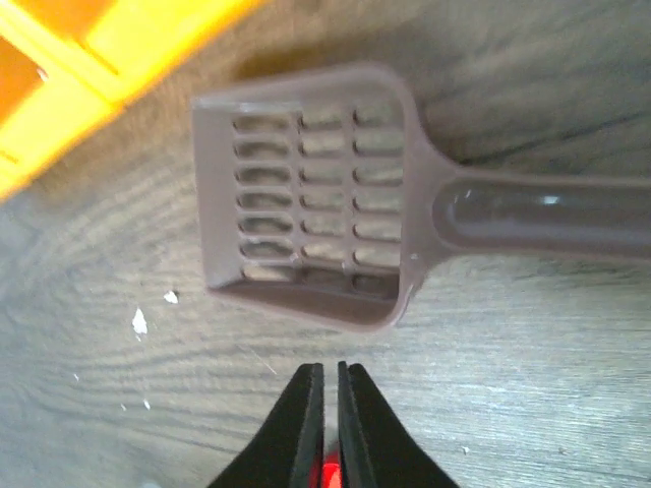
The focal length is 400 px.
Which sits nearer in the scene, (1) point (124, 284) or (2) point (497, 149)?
(2) point (497, 149)

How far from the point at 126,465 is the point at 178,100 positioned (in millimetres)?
272

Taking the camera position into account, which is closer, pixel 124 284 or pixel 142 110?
pixel 142 110

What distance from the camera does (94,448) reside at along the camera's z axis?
12.92 inches

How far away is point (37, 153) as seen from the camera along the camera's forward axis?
0.764 feet

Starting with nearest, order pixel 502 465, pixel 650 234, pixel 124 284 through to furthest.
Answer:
pixel 650 234, pixel 502 465, pixel 124 284

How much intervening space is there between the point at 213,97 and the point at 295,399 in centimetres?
13.7

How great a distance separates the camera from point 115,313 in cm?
27.3

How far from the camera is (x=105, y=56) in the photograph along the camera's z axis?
163 mm

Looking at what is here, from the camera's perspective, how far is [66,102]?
0.187 m

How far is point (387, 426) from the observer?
0.064m

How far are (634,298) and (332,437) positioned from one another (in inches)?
5.31

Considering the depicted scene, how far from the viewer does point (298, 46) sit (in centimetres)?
15.9

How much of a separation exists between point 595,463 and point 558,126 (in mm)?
105

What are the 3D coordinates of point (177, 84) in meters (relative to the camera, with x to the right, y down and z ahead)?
(-0.075, -0.082, 0.202)

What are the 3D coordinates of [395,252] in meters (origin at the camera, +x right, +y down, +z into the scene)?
(0.027, 0.003, 0.150)

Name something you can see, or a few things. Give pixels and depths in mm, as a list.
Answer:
- scoop [297,193]: 170 mm

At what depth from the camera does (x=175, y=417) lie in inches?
9.91
